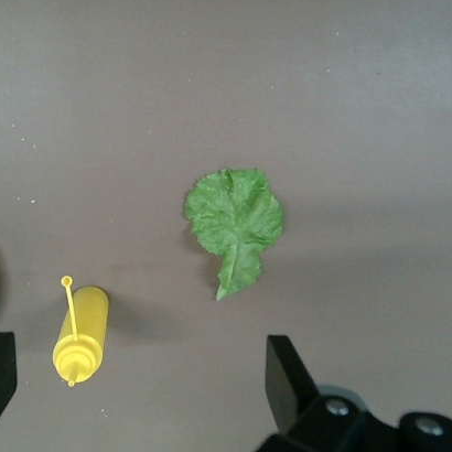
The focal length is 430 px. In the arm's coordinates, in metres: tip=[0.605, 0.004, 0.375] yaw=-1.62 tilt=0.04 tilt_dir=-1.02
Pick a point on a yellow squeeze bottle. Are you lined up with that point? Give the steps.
Yellow squeeze bottle: at (78, 347)
Where the gripper would land: (152, 208)
Offset right in the image: about -0.071 m
Offset up in the image: about -0.110 m
Image right, in the arm's axes = (cos(yaw), sin(yaw)) = (cos(-1.62), sin(-1.62)) = (-0.049, -0.999)
Image up, in the arm's axes = (-sin(yaw), cos(yaw)) = (0.999, -0.049)
Move = offset right * image right + offset up * image up = -0.071 * (-0.049, -0.999) + (-0.110) * (0.999, -0.049) = (-0.106, 0.076) m
New position = tip + move = (0.605, 0.004) + (-0.106, 0.076) = (0.499, 0.080) m
Distance to move = sqrt((-0.106)^2 + 0.076^2) = 0.130 m
Lined up (within 0.02 m)? 0.130 >= 0.02, so no
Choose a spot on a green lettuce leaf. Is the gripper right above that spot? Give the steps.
Green lettuce leaf: at (233, 210)
Where the gripper would land: (152, 208)
Offset right in the image: about 0.101 m
Offset up in the image: about -0.002 m
Image right, in the arm's axes = (cos(yaw), sin(yaw)) = (cos(-1.62), sin(-1.62)) = (-0.049, -0.999)
Image up, in the arm's axes = (-sin(yaw), cos(yaw)) = (0.999, -0.049)
Move = offset right * image right + offset up * image up = 0.101 * (-0.049, -0.999) + (-0.002) * (0.999, -0.049) = (-0.007, -0.101) m
New position = tip + move = (0.605, 0.004) + (-0.007, -0.101) = (0.598, -0.097) m
Distance to move = sqrt((-0.007)^2 + (-0.101)^2) = 0.101 m
Lined up (within 0.02 m)? 0.101 >= 0.02, so no
